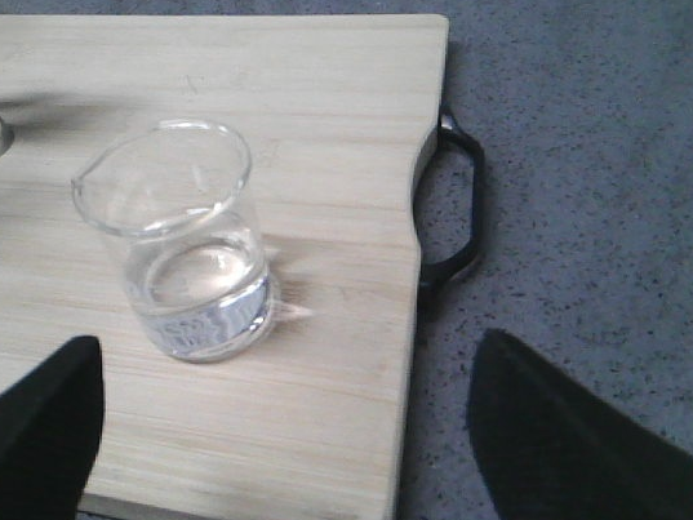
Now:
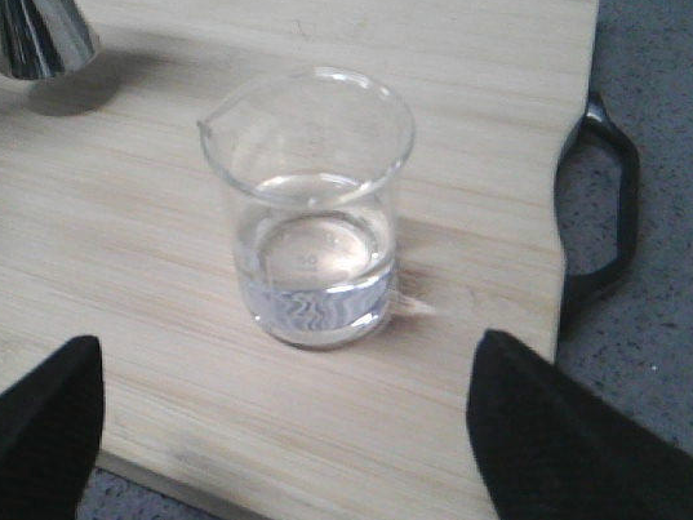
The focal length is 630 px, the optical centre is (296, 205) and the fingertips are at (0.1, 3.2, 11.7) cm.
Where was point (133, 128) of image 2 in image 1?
[41, 194]
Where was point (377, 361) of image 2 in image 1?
[264, 363]
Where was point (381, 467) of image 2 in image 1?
[265, 450]
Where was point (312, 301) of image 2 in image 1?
[199, 319]
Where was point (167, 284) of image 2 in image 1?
[76, 328]
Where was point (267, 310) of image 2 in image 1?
[161, 334]
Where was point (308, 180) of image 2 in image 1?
[177, 216]
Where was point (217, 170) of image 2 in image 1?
[90, 221]
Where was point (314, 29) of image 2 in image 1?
[202, 82]
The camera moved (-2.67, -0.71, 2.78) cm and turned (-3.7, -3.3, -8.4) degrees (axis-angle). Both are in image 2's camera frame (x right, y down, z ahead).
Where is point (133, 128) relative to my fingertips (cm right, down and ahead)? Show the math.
In image 1: (41, 194)
Lens distortion: small
Corrected for the turn = (41, 194) rotated by (3.7, 3.3, 8.4) degrees = (88, 120)
Parallax in x = 88 - 133 = -45 px
Pixels from centre = 88 - 296 = -208 px
Depth = (focal length · move right - pixels from centre · move ahead) / parallax = (630 · (-2.67) - (-208) · 2.78) / (-45) = (-1682.1 - (-578.24)) / (-45) = -1103.86 / (-45) = 24.5 cm
Right of the camera = (x - centre x) · depth / focal length = (133 - 296) · 24.5 / 630 = -6.3 cm
Down from the camera = (y - centre y) · depth / focal length = (128 - 205) · 24.5 / 630 = -3.0 cm
Offset = (right, down, depth) - fingertips = (-6.3, -3.0, 24.5) - (0.1, 3.2, 11.7) = (-6.4, -6.2, 12.8) cm
If I closed now, would that point be between the fingertips? no
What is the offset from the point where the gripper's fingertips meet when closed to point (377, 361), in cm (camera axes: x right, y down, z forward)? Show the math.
In image 1: (264, 363)
Lens distortion: small
Corrected for the turn = (264, 363) rotated by (3.7, 3.3, 8.4) degrees = (281, 317)
Parallax in x = 281 - 377 = -96 px
Pixels from centre = 281 - 296 = -15 px
Depth = (focal length · move right - pixels from centre · move ahead) / parallax = (630 · (-2.67) - (-15) · 2.78) / (-96) = (-1682.1 - (-41.7)) / (-96) = -1640.4 / (-96) = 17.1 cm
Right of the camera = (x - centre x) · depth / focal length = (377 - 296) · 17.1 / 630 = 2.2 cm
Down from the camera = (y - centre y) · depth / focal length = (361 - 205) · 17.1 / 630 = 4.2 cm
Offset = (right, down, depth) - fingertips = (2.2, 4.2, 17.1) - (0.1, 3.2, 11.7) = (2.1, 1.0, 5.4) cm
If I closed now, would that point be between the fingertips? no
